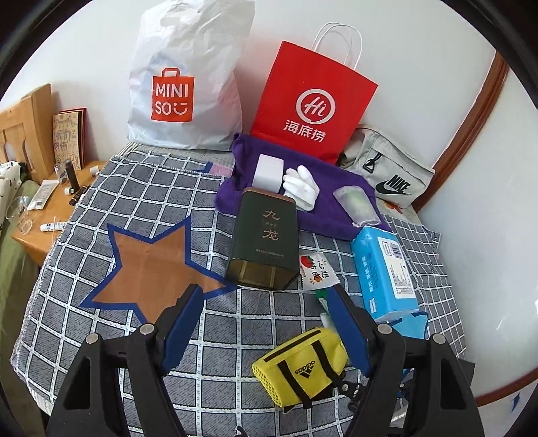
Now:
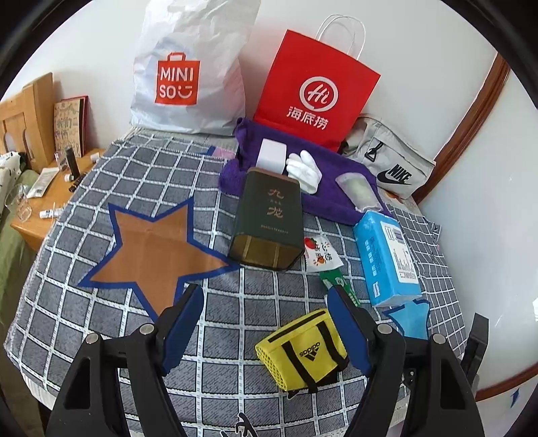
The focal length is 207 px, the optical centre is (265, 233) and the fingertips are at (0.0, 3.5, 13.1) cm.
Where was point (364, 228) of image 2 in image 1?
[361, 244]
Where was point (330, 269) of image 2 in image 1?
[326, 286]
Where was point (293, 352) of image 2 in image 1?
[288, 370]
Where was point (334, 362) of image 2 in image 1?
[329, 378]
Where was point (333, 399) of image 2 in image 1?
[328, 412]
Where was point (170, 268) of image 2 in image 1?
[169, 289]
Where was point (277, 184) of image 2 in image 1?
[273, 204]
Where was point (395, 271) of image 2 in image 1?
[391, 288]
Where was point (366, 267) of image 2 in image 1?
[363, 283]
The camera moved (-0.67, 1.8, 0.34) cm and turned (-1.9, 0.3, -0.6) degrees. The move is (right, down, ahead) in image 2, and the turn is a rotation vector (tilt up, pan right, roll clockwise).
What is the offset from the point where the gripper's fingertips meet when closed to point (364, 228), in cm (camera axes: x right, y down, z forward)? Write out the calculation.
Same point in image 1: (361, 244)
Lens distortion: too large to triangulate
Depth ~ 33.0 cm
Right of the camera ~ 17.1 cm
Down from the camera ~ -0.9 cm
From the fingertips = (right, down, depth) - fingertips = (17.1, -0.9, 33.0) - (0.0, 3.5, 13.1) = (17.1, -4.4, 19.9) cm
Would closing now pinch that exact spot? no
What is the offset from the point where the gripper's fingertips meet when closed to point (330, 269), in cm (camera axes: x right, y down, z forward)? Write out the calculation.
Same point in image 1: (326, 286)
Lens distortion: too large to triangulate
Depth ~ 28.8 cm
Right of the camera ~ 9.3 cm
Down from the camera ~ 5.1 cm
From the fingertips = (right, down, depth) - fingertips = (9.3, 5.1, 28.8) - (0.0, 3.5, 13.1) = (9.3, 1.6, 15.7) cm
Would closing now pinch that exact spot? no
